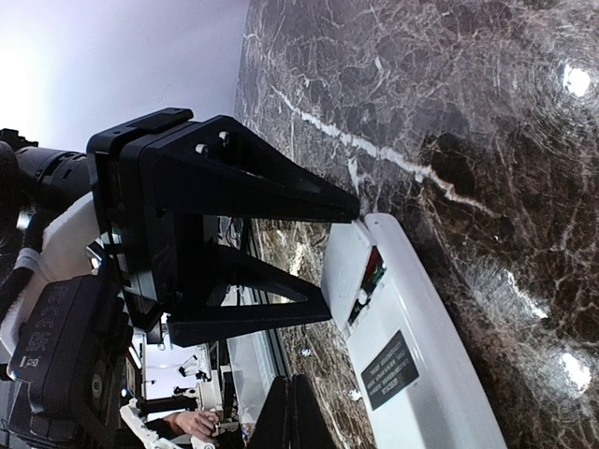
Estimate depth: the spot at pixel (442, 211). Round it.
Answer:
0.10 m.
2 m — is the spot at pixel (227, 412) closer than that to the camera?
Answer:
Yes.
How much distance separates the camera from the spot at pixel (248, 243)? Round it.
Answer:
0.45 m.
